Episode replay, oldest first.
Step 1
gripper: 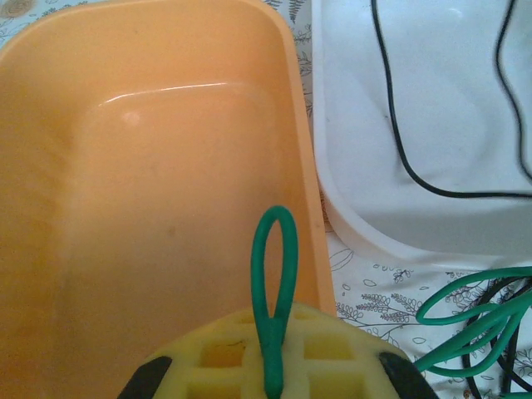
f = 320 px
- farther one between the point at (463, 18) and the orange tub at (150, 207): the point at (463, 18)
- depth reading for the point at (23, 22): 11.1 inches
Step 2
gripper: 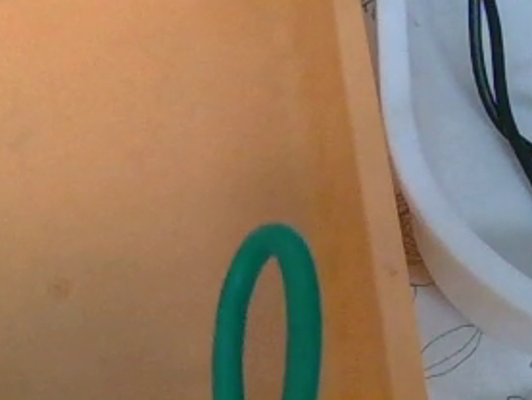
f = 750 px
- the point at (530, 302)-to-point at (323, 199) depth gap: 3.0 inches
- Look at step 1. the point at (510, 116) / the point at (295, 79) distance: 6.1 inches
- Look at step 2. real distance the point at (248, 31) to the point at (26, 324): 4.1 inches
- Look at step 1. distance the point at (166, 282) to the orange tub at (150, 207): 1.9 inches
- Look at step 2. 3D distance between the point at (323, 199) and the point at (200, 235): 1.3 inches
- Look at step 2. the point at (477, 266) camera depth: 4.8 inches
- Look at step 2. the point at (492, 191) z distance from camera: 7.7 inches
